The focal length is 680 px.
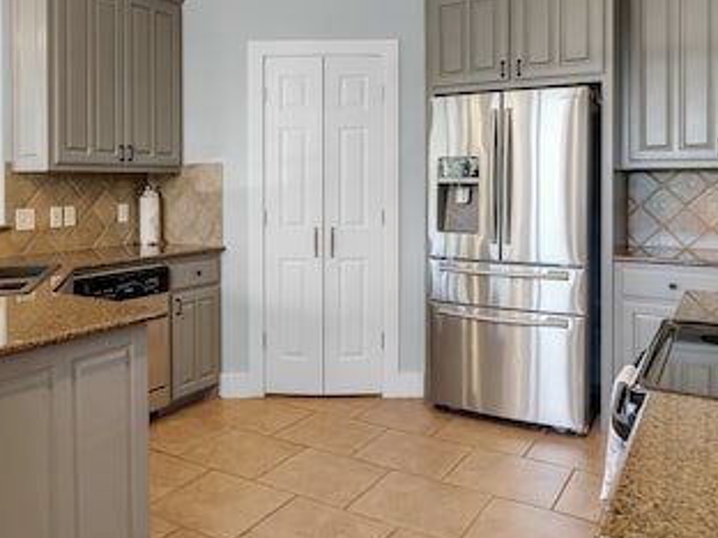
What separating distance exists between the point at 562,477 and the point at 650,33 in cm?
233

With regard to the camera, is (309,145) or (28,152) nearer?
(28,152)

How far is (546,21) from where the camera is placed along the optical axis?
12.0 ft

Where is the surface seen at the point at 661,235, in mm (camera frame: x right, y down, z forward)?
(1693, -214, 4120)

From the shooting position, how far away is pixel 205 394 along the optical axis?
164 inches

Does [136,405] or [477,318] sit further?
[477,318]

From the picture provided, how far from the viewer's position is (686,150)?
375cm

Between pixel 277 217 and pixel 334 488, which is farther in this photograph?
pixel 277 217

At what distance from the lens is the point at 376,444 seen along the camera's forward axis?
139 inches

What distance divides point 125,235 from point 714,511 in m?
3.88

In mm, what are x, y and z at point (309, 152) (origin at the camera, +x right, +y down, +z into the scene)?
(-312, -710, 4055)

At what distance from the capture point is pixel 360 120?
13.3ft

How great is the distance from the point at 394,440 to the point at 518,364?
77 cm

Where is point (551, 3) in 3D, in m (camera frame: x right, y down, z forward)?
(1.01, -1.42, 3.63)

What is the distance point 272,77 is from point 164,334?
5.41ft

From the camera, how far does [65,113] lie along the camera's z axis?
11.2ft

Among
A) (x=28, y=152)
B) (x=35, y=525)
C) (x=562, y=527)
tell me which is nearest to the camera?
(x=35, y=525)

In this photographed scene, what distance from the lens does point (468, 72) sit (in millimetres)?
3824

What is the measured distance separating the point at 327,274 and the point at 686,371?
273 cm

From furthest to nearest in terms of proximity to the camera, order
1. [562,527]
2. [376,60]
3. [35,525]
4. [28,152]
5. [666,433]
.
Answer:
[376,60] > [28,152] > [562,527] > [35,525] > [666,433]

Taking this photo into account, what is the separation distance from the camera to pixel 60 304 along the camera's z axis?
2.04 metres

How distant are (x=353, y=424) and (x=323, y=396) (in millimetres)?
469

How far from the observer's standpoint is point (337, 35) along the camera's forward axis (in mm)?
4006
